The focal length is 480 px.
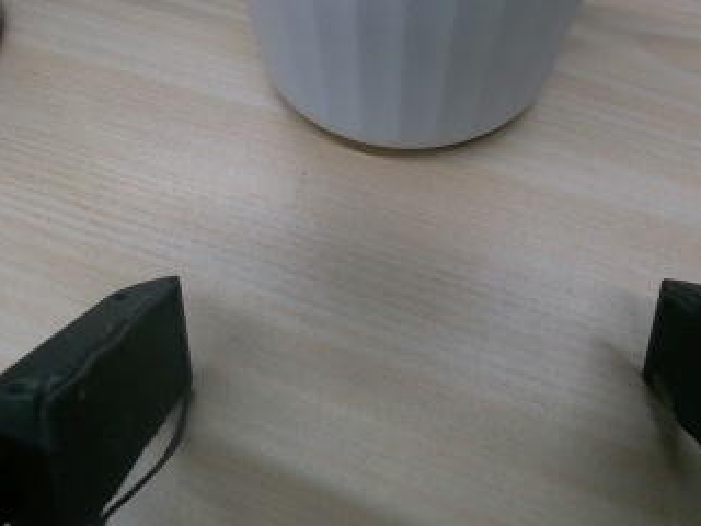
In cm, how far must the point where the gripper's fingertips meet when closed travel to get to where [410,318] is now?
1.4

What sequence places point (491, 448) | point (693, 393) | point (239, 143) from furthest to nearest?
point (239, 143) > point (491, 448) > point (693, 393)

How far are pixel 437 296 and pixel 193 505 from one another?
75 mm

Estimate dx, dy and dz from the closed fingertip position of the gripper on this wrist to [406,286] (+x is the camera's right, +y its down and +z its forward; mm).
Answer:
(1, 0, 15)

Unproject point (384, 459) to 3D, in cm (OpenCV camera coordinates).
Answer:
(0.8, 4.5, 10.8)

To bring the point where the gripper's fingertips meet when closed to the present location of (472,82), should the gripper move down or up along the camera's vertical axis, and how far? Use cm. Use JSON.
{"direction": "up", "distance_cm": 5.2}

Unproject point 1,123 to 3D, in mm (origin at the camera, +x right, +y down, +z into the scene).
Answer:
(-114, -45, 160)

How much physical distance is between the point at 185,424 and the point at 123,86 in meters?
0.117

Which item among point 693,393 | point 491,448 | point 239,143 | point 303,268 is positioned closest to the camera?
point 693,393

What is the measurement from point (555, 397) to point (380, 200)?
7.1 centimetres

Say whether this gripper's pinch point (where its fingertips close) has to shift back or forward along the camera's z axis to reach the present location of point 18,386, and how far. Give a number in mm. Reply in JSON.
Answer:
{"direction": "back", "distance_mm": 56}

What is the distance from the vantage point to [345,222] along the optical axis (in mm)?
137

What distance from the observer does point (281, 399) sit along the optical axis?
0.378ft

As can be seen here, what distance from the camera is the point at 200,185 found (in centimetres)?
14.5

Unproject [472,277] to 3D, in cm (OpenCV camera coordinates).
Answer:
(3.3, 0.4, 12.8)

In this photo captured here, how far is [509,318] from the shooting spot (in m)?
0.122

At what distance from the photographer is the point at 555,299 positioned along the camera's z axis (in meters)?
0.123

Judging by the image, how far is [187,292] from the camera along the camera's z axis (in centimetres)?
12.8

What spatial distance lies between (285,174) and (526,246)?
0.242 feet

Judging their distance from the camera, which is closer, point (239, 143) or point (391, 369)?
point (391, 369)

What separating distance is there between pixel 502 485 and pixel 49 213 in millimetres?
143

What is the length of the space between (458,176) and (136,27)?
132 mm

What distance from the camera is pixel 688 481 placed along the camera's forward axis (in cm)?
10.2

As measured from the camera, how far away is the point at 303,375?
11.8 centimetres

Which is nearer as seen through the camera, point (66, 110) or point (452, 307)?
point (452, 307)

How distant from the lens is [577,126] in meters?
0.149
